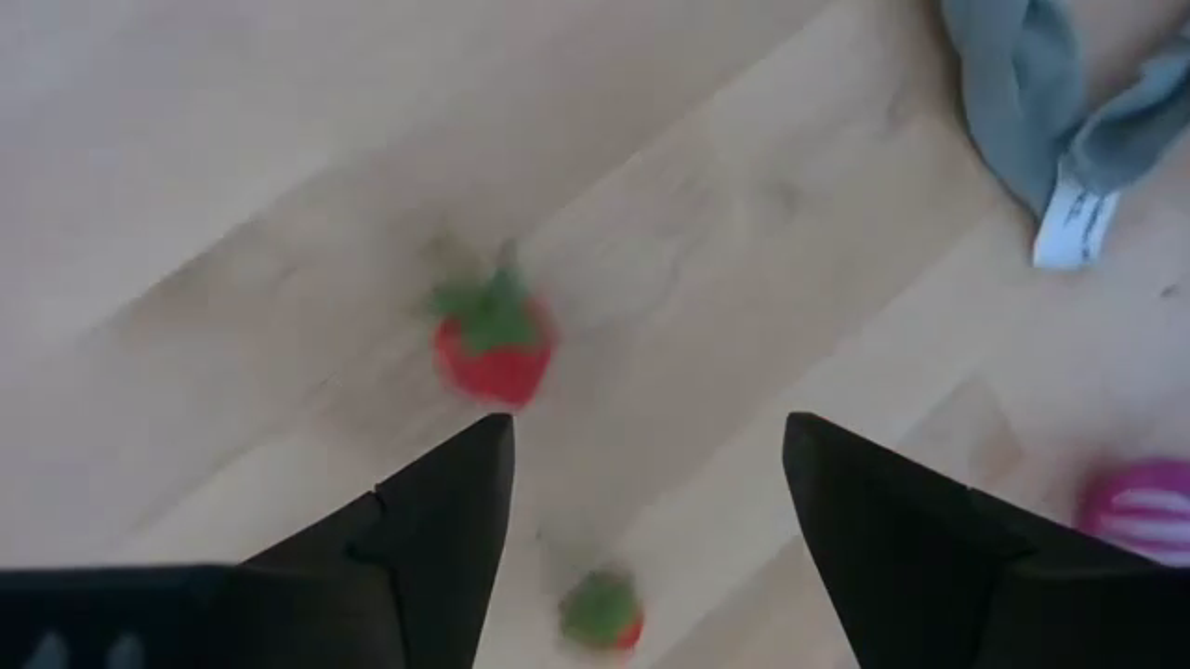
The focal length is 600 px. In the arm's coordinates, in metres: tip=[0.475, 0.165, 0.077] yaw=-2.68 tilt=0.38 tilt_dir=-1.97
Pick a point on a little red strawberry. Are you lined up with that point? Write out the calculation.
Little red strawberry: at (493, 348)
Spot straight below the gripper: (560, 378)
Error right in the picture ~ -0.022 m
Error up in the picture ~ 0.013 m
Picture right, in the arm's axes = (cos(yaw), sin(yaw)) = (cos(-2.68), sin(-2.68)) = (-0.895, -0.445)
Picture up, in the arm's axes = (-sin(yaw), cos(yaw)) = (0.445, -0.895)
Move = error right * picture right + error up * picture up = -0.022 * (-0.895, -0.445) + 0.013 * (0.445, -0.895) = (0.025, -0.002) m
Target = tip + move = (0.475, 0.165) + (0.025, -0.002) = (0.500, 0.163) m
Distance to move = sqrt(0.025**2 + (-0.002)**2) = 0.025 m
Lined up (within 0.02 m)? 0.025 >= 0.02, so no
